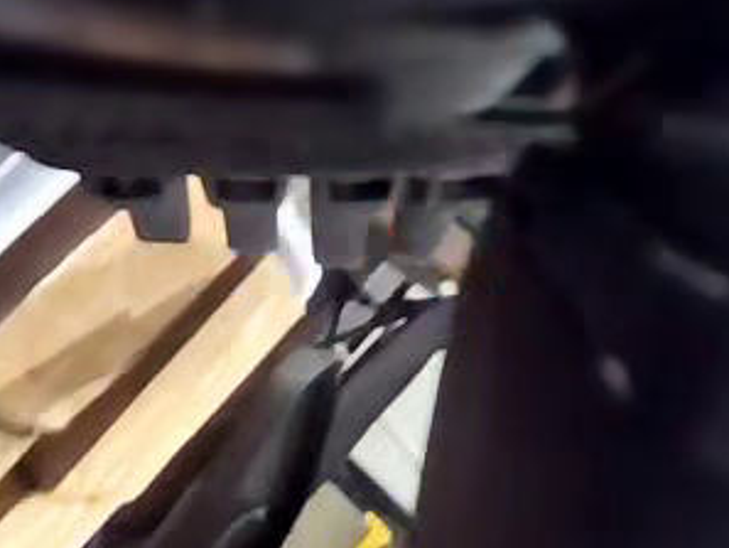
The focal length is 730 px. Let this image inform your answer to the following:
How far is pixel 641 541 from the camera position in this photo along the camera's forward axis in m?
0.046

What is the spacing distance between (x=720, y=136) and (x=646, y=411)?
19 mm

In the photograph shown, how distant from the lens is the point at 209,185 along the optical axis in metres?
0.107

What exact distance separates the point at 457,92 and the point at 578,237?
0.015m

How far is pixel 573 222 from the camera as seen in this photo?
5.2 cm

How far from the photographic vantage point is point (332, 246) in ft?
0.397

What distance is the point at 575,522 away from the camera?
4.9cm

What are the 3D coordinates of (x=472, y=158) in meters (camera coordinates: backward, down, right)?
(-0.068, -0.010, 0.010)

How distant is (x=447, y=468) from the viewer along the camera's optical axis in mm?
61

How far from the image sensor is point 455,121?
0.062 m

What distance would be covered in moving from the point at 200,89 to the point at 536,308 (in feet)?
0.100

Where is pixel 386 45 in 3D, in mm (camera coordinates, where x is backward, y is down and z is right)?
(-53, -16, 2)

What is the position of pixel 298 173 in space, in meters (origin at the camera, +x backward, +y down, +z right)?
(-0.083, -0.011, -0.008)

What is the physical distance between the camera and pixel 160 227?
11.8 centimetres

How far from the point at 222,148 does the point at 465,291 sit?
28 millimetres

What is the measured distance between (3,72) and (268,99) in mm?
20

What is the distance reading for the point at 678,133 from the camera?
52 millimetres

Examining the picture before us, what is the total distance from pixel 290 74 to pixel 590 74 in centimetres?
2.2
